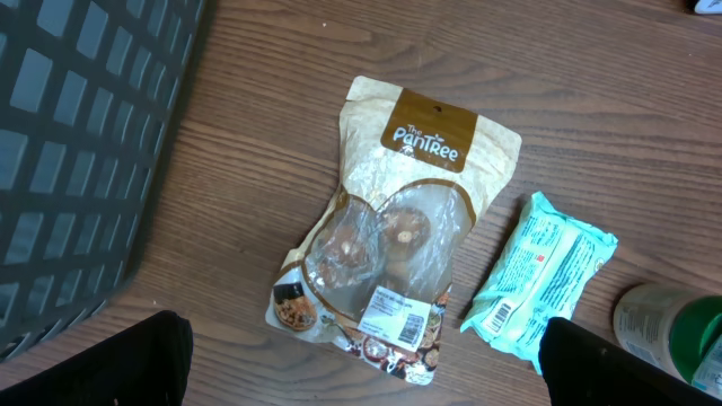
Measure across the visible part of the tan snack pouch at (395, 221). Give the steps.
Actual size ≈ 21.9 cm
Opposite edges: (345, 350), (442, 102)
Size in pixels = √((442 - 345)² + (350 - 102)²) = 266 px
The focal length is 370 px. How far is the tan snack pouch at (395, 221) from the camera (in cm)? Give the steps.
Distance from the camera = focal length × actual size / size in pixels = 370 × 21.9 / 266 = 30.5 cm
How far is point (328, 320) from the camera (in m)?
0.286
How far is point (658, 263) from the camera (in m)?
0.312
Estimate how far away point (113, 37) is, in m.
0.196
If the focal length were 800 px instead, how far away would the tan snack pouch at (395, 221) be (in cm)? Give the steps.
Distance from the camera = focal length × actual size / size in pixels = 800 × 21.9 / 266 = 65.9 cm
